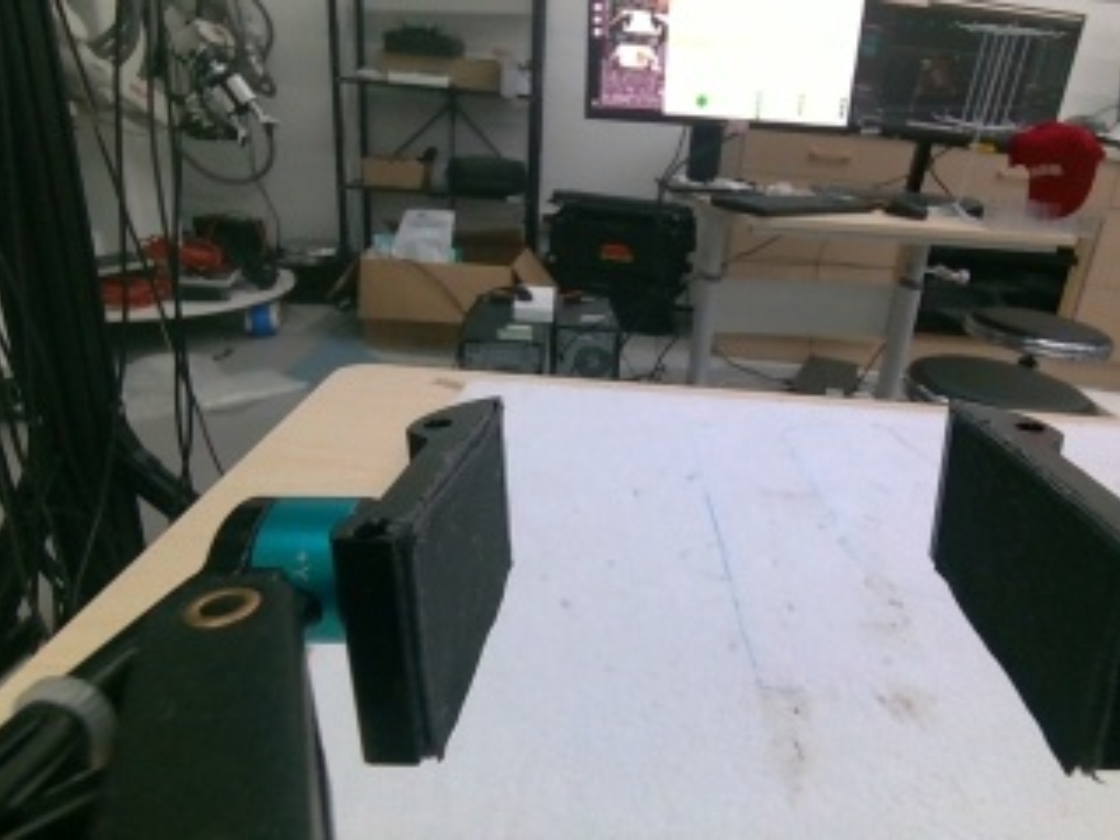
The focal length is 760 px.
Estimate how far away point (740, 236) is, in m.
2.542
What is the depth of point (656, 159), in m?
3.013
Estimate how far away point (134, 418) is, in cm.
181.6
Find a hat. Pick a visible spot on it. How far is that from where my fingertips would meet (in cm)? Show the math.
Where the fingertips would meet: pixel (716, 470), depth ≈ 11.4 cm
Hat: pixel (1062, 152), depth ≈ 160.4 cm
Forward = object depth - fingertip depth = 160.4 - 11.4 = 149.0 cm
Right of the fingertips ≈ 86.2 cm
Down from the fingertips ≈ -57.7 cm
Straight-line distance = sqrt(forward^2 + right^2 + down^2) = sqrt(149.0^2 + 86.2^2 + (-57.7)^2) = 181.6 cm
